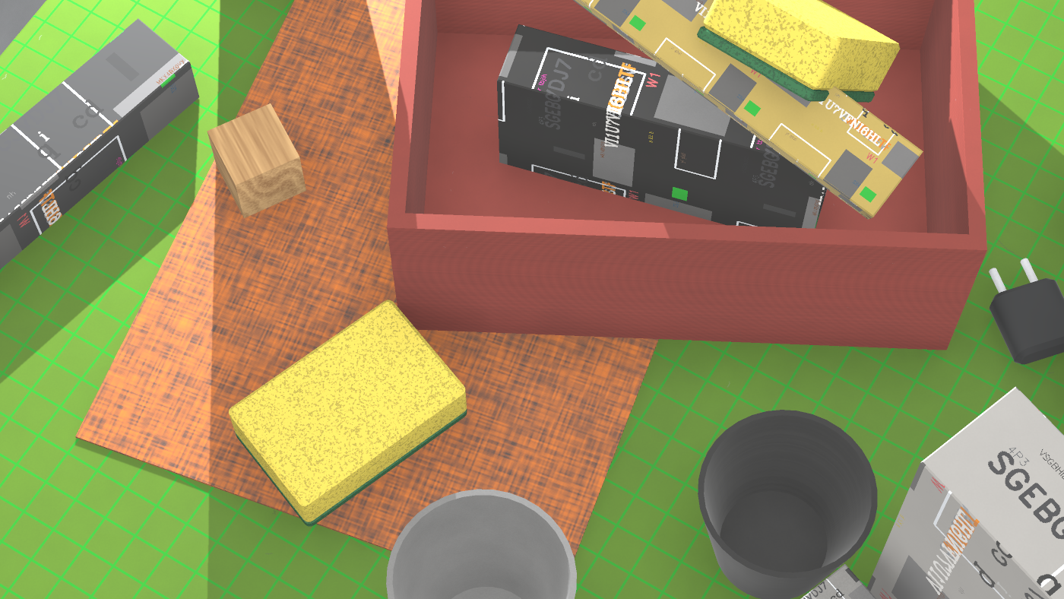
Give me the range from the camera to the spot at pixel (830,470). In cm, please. about 111.9 cm
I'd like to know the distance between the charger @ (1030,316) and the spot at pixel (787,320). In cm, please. about 13.4 cm
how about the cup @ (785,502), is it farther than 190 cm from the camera no
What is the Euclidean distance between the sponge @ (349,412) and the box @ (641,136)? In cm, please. about 21.4 cm
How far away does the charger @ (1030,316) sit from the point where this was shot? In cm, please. about 118.4 cm
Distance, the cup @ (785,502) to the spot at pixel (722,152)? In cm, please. about 18.8 cm
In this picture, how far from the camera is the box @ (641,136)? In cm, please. about 116.8 cm
